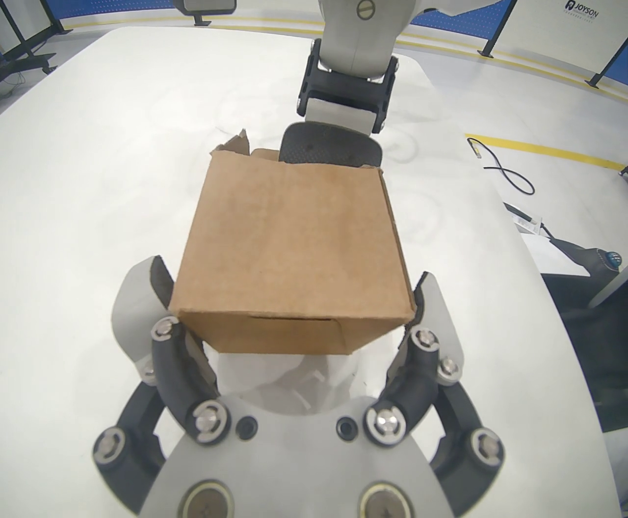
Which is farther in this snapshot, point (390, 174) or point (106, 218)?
point (390, 174)

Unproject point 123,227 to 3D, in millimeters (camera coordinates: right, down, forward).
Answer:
(-136, -28, 177)

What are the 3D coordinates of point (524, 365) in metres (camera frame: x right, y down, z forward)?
(0.155, 0.070, 0.152)

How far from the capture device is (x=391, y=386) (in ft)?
0.229

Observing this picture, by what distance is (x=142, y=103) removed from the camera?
0.267 meters

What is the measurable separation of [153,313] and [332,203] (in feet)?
0.266

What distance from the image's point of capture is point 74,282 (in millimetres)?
151

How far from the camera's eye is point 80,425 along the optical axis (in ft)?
0.370

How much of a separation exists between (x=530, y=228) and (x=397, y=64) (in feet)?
4.039

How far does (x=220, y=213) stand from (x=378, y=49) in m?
0.118

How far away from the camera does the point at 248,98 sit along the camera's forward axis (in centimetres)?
29.0

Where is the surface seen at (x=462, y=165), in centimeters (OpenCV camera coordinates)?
(19.0, -11.5, 26.5)

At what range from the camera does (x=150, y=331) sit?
78mm

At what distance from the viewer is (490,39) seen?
2.218m

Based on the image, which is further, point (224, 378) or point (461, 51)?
point (461, 51)

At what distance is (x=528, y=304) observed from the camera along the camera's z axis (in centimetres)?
17.7

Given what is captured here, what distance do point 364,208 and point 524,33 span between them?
403.5cm

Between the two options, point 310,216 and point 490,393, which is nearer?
point 310,216

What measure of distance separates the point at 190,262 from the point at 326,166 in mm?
76

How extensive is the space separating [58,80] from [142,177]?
281mm

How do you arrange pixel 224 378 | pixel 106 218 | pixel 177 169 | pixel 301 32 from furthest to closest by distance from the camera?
pixel 301 32, pixel 177 169, pixel 106 218, pixel 224 378

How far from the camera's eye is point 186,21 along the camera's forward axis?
206.2 centimetres

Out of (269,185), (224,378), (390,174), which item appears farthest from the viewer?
(390,174)
